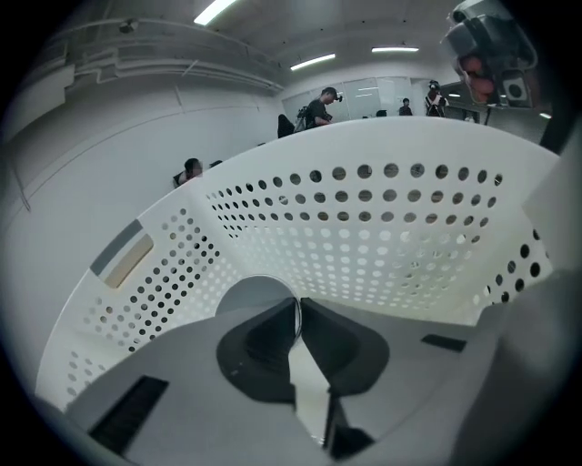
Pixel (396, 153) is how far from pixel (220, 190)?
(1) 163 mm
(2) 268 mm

1

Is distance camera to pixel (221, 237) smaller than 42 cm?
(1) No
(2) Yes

2

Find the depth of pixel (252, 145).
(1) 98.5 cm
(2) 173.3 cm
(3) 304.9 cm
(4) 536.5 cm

3

